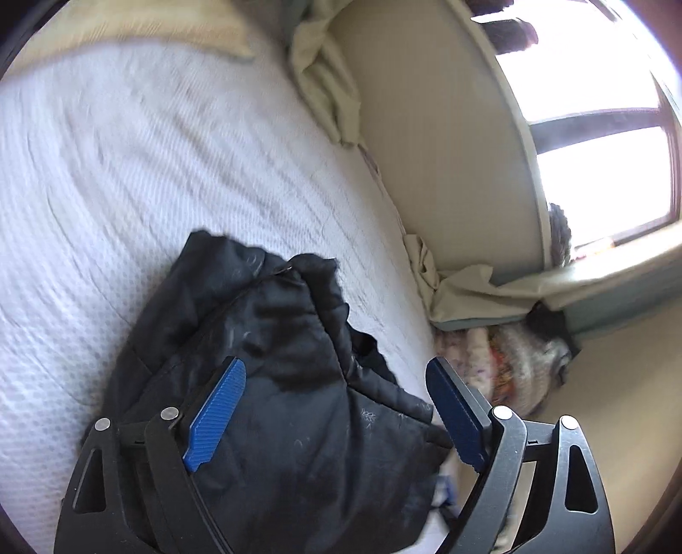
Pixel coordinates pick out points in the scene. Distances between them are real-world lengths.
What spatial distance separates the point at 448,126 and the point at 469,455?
0.823m

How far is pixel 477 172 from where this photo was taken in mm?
676

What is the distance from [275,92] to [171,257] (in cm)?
39.0

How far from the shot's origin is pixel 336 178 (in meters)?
0.496

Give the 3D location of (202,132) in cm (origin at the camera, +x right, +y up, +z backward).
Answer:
(-15.1, 18.2, -23.6)

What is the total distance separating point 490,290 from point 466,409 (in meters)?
0.892

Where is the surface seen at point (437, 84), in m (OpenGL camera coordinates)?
(0.297, 0.586, -0.532)

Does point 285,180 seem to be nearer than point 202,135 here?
No

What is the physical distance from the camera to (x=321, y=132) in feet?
1.603

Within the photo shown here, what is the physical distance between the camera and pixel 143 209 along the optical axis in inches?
6.67

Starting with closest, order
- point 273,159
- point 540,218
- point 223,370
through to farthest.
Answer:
point 223,370 → point 273,159 → point 540,218

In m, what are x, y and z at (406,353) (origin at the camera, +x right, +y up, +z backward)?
(0.172, -0.148, -0.584)

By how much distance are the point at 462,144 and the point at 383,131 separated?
0.247 metres

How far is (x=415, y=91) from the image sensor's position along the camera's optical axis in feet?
1.860

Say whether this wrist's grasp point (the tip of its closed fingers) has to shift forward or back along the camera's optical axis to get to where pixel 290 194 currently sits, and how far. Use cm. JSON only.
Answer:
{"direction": "forward", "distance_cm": 22.1}

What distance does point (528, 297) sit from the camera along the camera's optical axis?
741mm

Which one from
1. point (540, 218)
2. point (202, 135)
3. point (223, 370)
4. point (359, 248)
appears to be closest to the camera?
point (223, 370)

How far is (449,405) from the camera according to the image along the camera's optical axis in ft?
0.270

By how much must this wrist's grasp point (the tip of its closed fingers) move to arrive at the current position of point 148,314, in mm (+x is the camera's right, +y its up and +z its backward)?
(-116, 19, -5)

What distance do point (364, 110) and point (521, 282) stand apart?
79.6cm

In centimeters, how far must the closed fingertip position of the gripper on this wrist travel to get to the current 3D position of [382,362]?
30.0

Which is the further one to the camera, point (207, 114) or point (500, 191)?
point (500, 191)

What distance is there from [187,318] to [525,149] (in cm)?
92.1

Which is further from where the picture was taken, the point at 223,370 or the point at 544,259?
the point at 544,259

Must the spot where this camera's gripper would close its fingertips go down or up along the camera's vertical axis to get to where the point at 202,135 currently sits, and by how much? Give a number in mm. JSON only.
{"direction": "up", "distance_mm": 212}

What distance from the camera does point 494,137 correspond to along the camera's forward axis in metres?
0.583

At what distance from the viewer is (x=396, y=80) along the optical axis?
557mm
